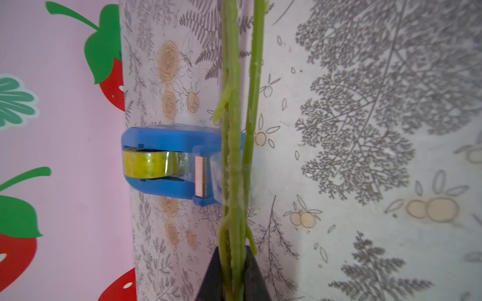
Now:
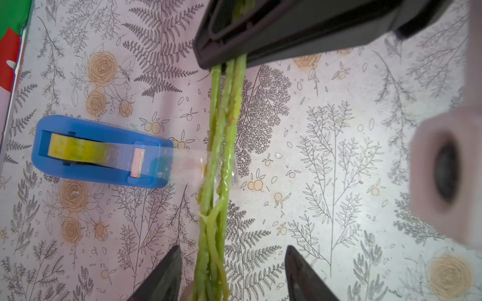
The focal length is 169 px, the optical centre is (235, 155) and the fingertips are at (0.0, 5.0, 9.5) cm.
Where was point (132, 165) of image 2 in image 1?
[195, 180]
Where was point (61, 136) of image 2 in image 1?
[131, 153]
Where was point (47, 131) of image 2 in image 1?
[126, 146]
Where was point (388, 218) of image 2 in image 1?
out of view
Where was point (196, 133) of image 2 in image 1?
[282, 115]
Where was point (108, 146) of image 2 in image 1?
[174, 156]
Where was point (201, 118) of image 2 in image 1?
[287, 87]
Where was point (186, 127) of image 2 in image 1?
[264, 108]
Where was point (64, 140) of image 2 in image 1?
[134, 156]
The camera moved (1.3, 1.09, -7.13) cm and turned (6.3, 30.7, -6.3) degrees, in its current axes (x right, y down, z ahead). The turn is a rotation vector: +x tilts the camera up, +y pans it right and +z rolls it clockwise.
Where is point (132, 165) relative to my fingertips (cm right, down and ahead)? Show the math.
Match in image 1: (195, 180)
Lens distortion: small
Corrected for the turn = (195, 180) rotated by (-6.3, -30.7, 6.3) degrees = (63, 200)
Shift in x = 63 - 132 = -69 px
Pixels from centre = 63 - 235 = -172 px
Depth = (focal length * move right - pixels from centre * move ahead) / shift = (169 * 1.3 - (-172) * (-7.13)) / (-69) = (219.7 - 1226.36) / (-69) = -1006.66 / (-69) = 14.6 cm
Right of the camera = (x - centre x) * depth / focal length = (132 - 235) * 14.6 / 169 = -8.9 cm
Down from the camera = (y - centre y) * depth / focal length = (165 - 155) * 14.6 / 169 = 0.9 cm
From the fingertips = (right, down, depth) - fingertips = (-8.9, 0.9, 14.6) - (0.0, 5.0, 9.5) = (-8.9, -4.1, 5.1) cm
Between the fingers? no
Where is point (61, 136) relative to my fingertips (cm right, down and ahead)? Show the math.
Match in image 1: (131, 153)
Lens distortion: small
Corrected for the turn = (131, 153) rotated by (-6.3, -30.7, 6.3) degrees = (-86, 149)
Shift in x = -86 - 61 = -147 px
Pixels from centre = -86 - 235 = -321 px
Depth = (focal length * move right - pixels from centre * move ahead) / shift = (169 * 1.3 - (-321) * (-7.13)) / (-147) = (219.7 - 2288.73) / (-147) = -2069.03 / (-147) = 14.1 cm
Right of the camera = (x - centre x) * depth / focal length = (61 - 235) * 14.1 / 169 = -14.5 cm
Down from the camera = (y - centre y) * depth / focal length = (136 - 155) * 14.1 / 169 = -1.6 cm
From the fingertips = (right, down, depth) - fingertips = (-14.5, -1.6, 14.1) - (0.0, 5.0, 9.5) = (-14.5, -6.6, 4.6) cm
Between the fingers? no
